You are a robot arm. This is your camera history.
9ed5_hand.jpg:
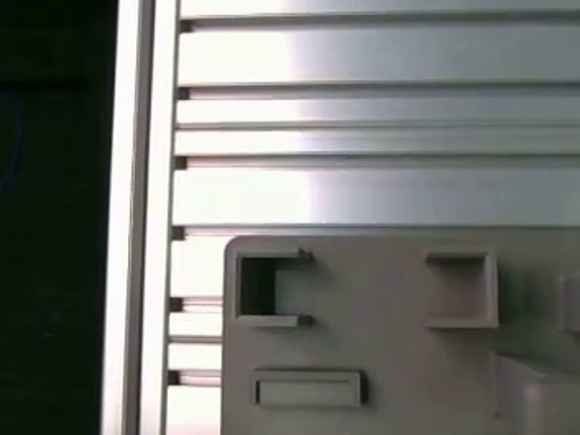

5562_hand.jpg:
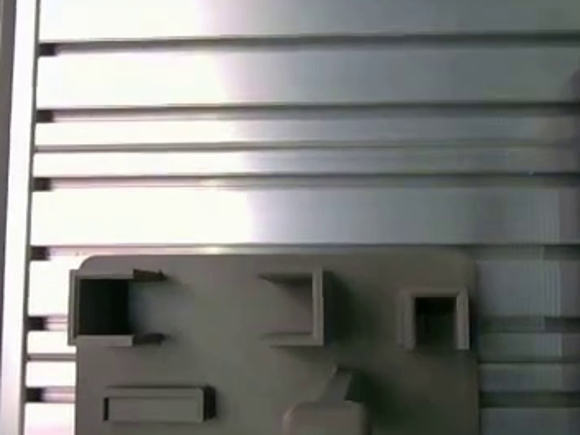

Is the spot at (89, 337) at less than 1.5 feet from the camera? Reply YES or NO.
YES.

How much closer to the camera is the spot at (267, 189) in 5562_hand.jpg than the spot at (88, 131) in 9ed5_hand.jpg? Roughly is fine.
3 feet.

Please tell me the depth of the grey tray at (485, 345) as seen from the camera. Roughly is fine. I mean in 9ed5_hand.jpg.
1 foot.

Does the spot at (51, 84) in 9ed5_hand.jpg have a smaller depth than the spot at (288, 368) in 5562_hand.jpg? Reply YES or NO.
NO.

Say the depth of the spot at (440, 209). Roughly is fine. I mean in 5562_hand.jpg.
1 foot.

